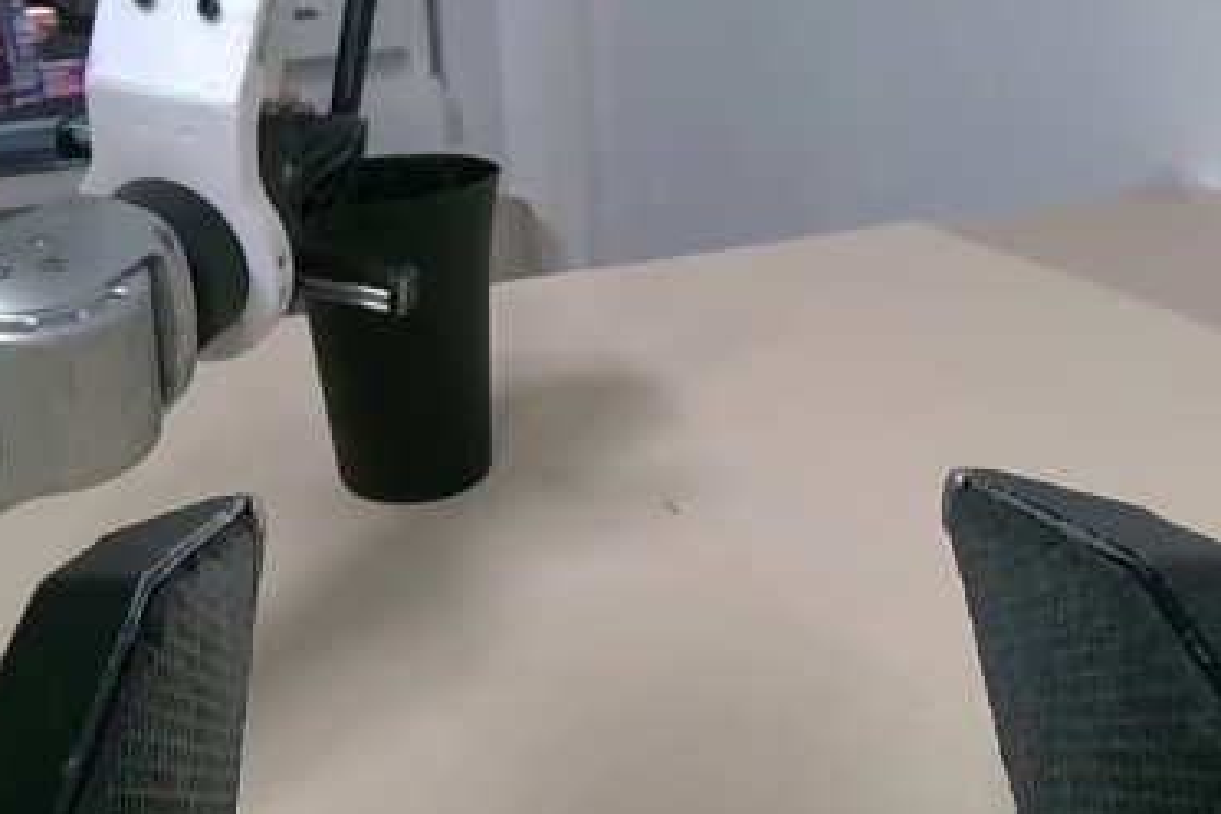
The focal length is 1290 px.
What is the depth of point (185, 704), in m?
0.08
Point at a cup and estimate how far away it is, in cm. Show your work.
Pixel: (405, 382)
Opposite edges: (313, 329), (487, 329)
Size in the image = 487 - 313 = 174 px
True size: about 6.1 cm
Distance from the camera = focal length * true size / size in the image = 1290 * 6.1 / 174 = 45.2 cm
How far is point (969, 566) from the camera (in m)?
0.10
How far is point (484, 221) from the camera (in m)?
0.44
